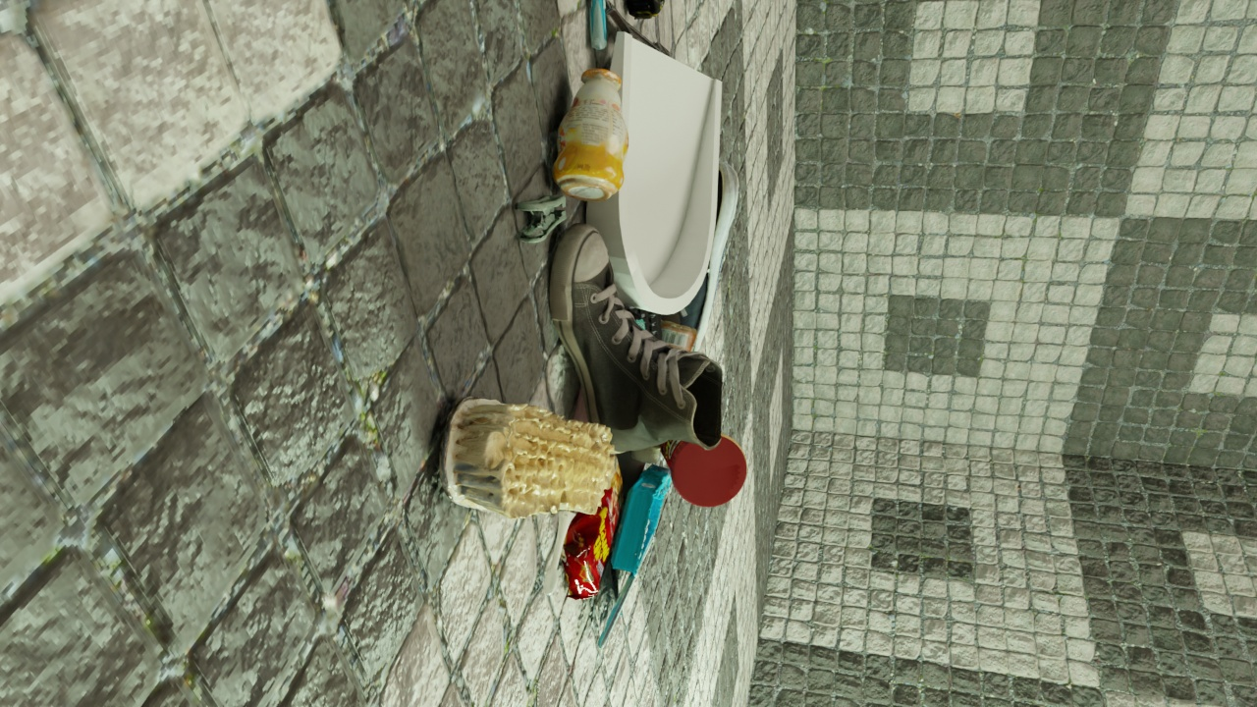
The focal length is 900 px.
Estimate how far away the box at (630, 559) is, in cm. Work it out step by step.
Edges: (663, 466), (598, 645)
Actual span across the view ≈ 22.2 cm
Span in pixels = √((663 − 598)² + (645 − 466)²) = 190 px
Distance = focal length × actual span ÷ span in pixels = 900 × 22.2 ÷ 190 = 105.2 cm
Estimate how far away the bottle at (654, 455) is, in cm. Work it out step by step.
Edges: (668, 319), (662, 460)
Actual span across the view ≈ 16.5 cm
Span in pixels = √((668 − 662)² + (460 − 319)²) = 141 px
Distance = focal length × actual span ÷ span in pixels = 900 × 16.5 ÷ 141 = 105.3 cm
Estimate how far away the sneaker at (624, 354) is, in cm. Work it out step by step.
Edges: (553, 255), (720, 440)
Actual span across the view ≈ 22.9 cm
Span in pixels = √((720 − 553)² + (440 − 255)²) = 249 px
Distance = focal length × actual span ÷ span in pixels = 900 × 22.9 ÷ 249 = 82.8 cm
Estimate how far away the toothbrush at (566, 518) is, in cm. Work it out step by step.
Edges: (582, 393), (552, 594)
Actual span across the view ≈ 19.4 cm
Span in pixels = √((582 − 552)² + (594 − 393)²) = 203 px
Distance = focal length × actual span ÷ span in pixels = 900 × 19.4 ÷ 203 = 86.0 cm
